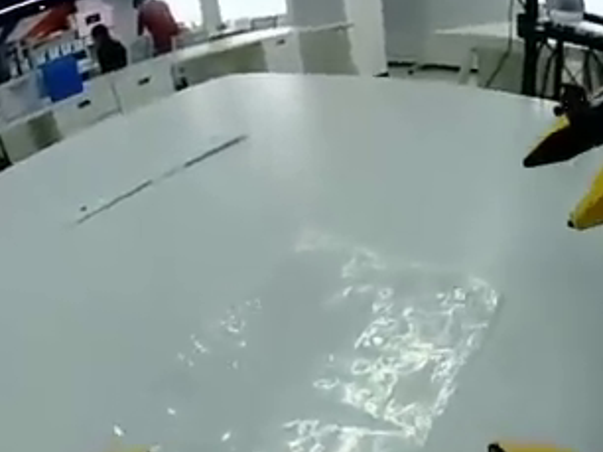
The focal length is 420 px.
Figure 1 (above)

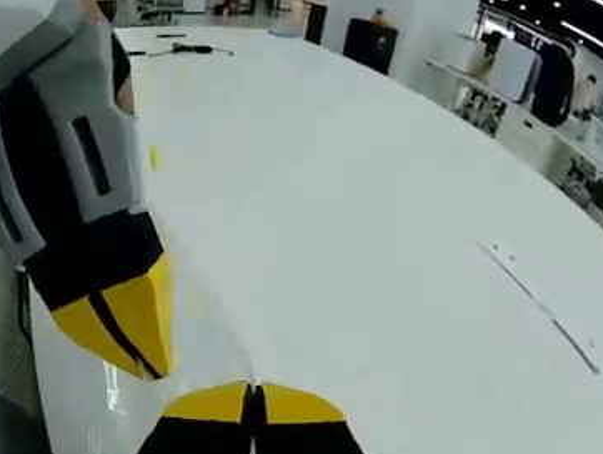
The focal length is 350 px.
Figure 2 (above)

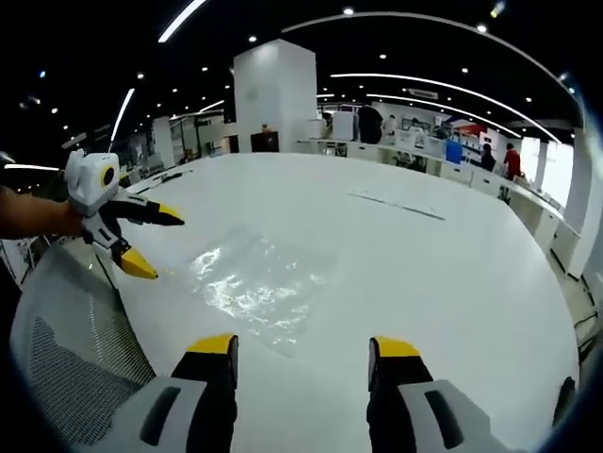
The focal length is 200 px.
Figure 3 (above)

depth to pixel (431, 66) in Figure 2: 2477 millimeters
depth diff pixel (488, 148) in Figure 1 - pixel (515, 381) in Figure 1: 290 millimeters
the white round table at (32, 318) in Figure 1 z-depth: 316 millimeters
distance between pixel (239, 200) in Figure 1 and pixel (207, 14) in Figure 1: 6286 millimeters
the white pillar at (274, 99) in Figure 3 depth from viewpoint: 2212 millimeters
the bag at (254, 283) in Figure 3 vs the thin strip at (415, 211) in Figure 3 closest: the bag
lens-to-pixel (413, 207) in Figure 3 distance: 473 millimeters
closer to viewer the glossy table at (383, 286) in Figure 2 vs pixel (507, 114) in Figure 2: the glossy table at (383, 286) in Figure 2
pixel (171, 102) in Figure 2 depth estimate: 652 millimeters
